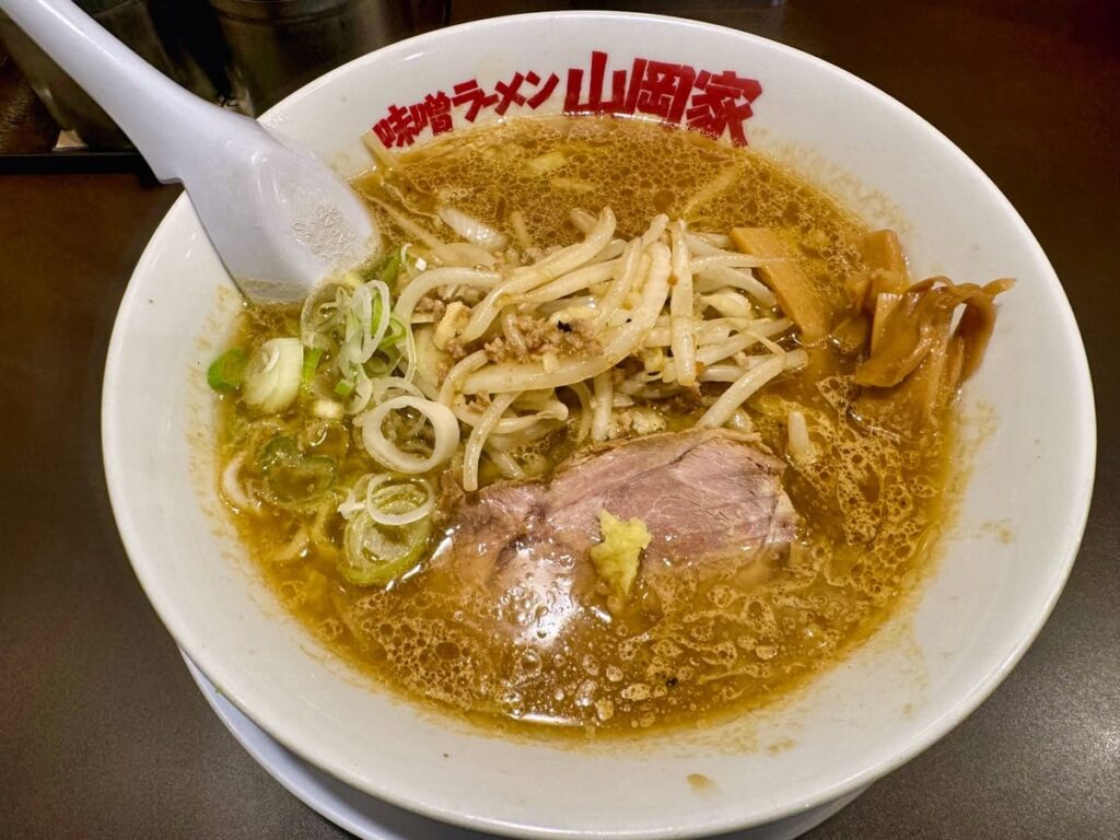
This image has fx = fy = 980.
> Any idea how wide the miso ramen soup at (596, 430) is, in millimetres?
177 mm.
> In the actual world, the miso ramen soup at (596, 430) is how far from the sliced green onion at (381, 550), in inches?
2.2 in.
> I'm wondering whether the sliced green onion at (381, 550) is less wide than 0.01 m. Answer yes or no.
No.
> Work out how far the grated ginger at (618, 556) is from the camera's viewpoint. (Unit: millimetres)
212 mm.
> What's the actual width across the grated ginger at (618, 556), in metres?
0.010 m.
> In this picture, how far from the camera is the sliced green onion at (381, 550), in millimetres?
217 mm.
